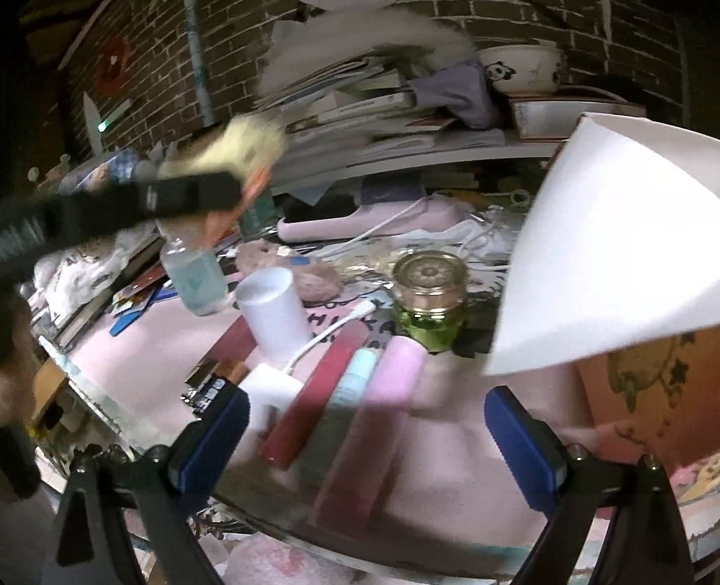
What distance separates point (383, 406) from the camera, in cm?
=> ~14.3 cm
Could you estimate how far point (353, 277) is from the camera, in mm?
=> ~262 mm
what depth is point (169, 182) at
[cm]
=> ~8.4 cm
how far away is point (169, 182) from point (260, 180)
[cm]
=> ~4.1 cm
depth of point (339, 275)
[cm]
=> ~23.8 cm
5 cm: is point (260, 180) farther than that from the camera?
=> yep
